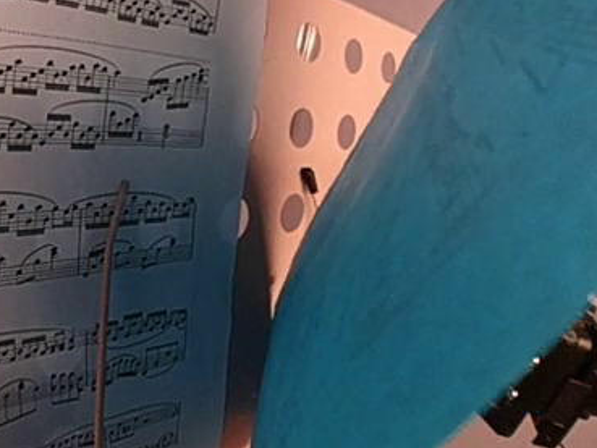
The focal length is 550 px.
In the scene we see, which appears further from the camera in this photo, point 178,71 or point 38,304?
point 178,71

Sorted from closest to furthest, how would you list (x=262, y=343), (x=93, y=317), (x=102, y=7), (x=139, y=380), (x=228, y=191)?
(x=102, y=7)
(x=93, y=317)
(x=139, y=380)
(x=228, y=191)
(x=262, y=343)

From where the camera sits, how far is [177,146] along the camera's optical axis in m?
0.205

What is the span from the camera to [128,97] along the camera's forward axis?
0.598 ft

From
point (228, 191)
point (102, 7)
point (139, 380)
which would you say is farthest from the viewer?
point (228, 191)

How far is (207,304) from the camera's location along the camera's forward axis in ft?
0.774

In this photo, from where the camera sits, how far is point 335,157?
0.972 ft

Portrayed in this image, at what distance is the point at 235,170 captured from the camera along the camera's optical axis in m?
0.233

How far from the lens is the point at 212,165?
0.222 metres

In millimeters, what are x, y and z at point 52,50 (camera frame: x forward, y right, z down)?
(152, -75, -53)

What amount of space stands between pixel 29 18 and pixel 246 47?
0.099 m

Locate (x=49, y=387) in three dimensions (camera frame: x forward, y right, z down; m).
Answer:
(0.179, -0.089, 0.060)

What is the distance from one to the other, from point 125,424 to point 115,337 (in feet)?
0.137

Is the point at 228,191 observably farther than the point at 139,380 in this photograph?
Yes

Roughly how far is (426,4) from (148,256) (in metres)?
0.762

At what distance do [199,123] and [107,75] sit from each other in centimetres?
4.7

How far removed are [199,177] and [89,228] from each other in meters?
0.053

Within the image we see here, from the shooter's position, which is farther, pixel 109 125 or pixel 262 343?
pixel 262 343

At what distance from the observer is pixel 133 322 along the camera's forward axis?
8.05 inches

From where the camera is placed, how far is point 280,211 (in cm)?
26.7

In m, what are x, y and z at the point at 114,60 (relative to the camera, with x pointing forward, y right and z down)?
(0.173, -0.062, -0.055)

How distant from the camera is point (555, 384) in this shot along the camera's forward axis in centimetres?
24.6

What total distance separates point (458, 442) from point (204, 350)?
0.755 meters
